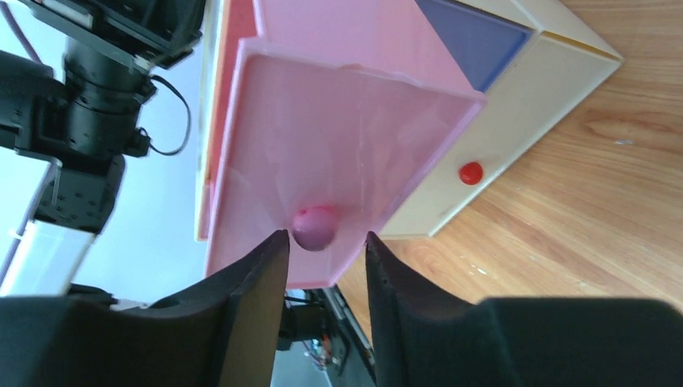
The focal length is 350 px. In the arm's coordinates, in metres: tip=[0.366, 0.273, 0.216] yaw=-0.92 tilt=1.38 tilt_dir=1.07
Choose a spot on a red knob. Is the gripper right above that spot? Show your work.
Red knob: at (470, 172)
Where the gripper would land: (324, 237)
Offset right in the picture ≈ -0.060 m, after correcting for the viewing angle (in raw pixels, the point is right of the landing spot)
Offset up in the picture ≈ 0.065 m
Picture right, in the arm's axes = (cos(yaw), sin(yaw)) = (cos(-0.92), sin(-0.92)) = (0.606, -0.796)
Picture up, in the arm's axes = (-sin(yaw), cos(yaw)) = (0.796, 0.606)
Move = offset right * picture right + offset up * picture up = -0.060 * (0.606, -0.796) + 0.065 * (0.796, 0.606) = (0.015, 0.087) m
New position = tip + move = (0.366, 0.273) + (0.015, 0.087) = (0.381, 0.360) m
Length of the move = sqrt(0.015^2 + 0.087^2) = 0.088 m
Lined up (within 0.02 m)? 0.088 >= 0.02, so no
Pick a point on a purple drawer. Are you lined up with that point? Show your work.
Purple drawer: at (478, 42)
Where the gripper would land: (324, 237)
Offset right in the picture ≈ 0.025 m
Offset up in the picture ≈ 0.104 m
Picture right, in the arm's axes = (cos(yaw), sin(yaw)) = (cos(-0.92), sin(-0.92)) = (0.606, -0.796)
Picture up, in the arm's axes = (-sin(yaw), cos(yaw)) = (0.796, 0.606)
Move = offset right * picture right + offset up * picture up = 0.025 * (0.606, -0.796) + 0.104 * (0.796, 0.606) = (0.098, 0.043) m
New position = tip + move = (0.366, 0.273) + (0.098, 0.043) = (0.464, 0.316) m
Length of the move = sqrt(0.098^2 + 0.043^2) = 0.107 m
Lined up (within 0.02 m)? 0.107 >= 0.02, so no
